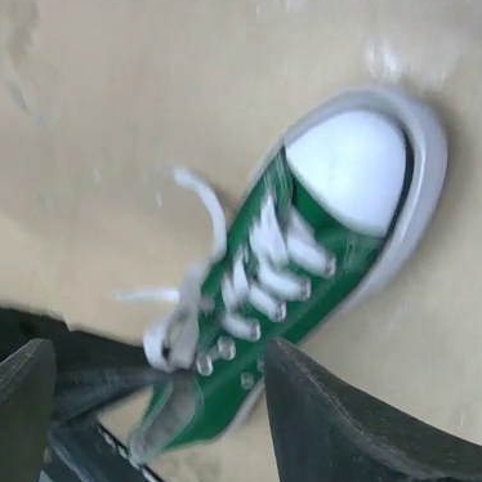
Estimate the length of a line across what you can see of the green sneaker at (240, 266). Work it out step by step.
Real size ≈ 18.0 cm
Opposite edges: (147, 357), (413, 98)
Size in the image = sqrt((413 - 147)^2 + (357 - 98)^2) = 371 px
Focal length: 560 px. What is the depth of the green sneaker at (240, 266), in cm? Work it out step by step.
Depth = focal length * real size / size in the image = 560 * 18.0 / 371 = 27.2 cm
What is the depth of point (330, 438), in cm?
8.9
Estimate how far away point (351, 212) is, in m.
0.273
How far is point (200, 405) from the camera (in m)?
0.324
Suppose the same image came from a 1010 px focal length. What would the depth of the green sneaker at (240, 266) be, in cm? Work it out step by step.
Depth = focal length * real size / size in the image = 1010 * 18.0 / 371 = 49.0 cm
